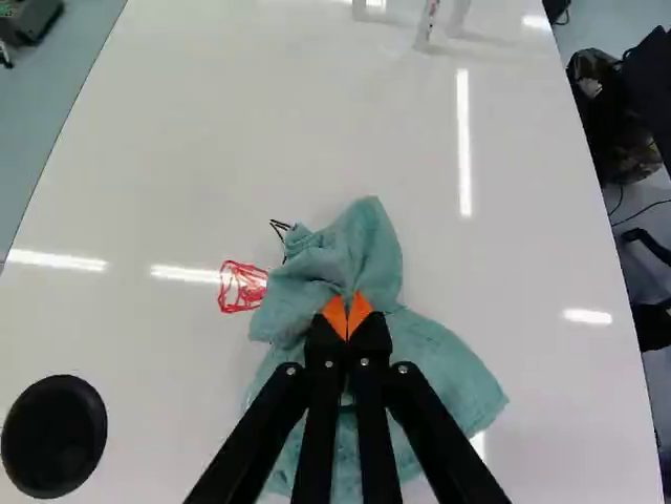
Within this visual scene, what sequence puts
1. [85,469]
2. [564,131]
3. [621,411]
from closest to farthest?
[85,469]
[621,411]
[564,131]

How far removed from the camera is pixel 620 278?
0.804 ft

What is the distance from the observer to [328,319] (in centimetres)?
15.6

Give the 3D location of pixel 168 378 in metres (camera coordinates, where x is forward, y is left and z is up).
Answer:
(0.202, 0.144, -0.095)

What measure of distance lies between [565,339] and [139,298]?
0.384 meters

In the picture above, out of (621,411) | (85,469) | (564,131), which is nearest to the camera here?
(85,469)

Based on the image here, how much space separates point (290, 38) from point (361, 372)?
0.396m

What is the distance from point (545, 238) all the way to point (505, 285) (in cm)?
7.0

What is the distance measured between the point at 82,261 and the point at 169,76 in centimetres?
23.1

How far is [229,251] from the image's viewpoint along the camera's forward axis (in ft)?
0.767

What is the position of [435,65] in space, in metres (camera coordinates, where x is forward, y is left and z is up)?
(0.313, -0.113, 0.247)

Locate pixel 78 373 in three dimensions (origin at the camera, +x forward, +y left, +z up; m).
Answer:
(0.199, 0.220, -0.092)

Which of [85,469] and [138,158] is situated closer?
[85,469]

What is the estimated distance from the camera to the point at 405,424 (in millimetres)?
117

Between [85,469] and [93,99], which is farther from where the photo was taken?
[93,99]

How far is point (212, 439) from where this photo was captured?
0.191 metres

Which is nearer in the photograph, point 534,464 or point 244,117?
point 534,464

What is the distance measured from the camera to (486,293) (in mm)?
234

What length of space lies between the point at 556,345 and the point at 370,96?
323 mm

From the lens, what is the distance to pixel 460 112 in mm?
294

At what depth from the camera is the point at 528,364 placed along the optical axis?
0.715 feet

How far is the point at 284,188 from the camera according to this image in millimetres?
255

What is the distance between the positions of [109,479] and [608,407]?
1.349 feet
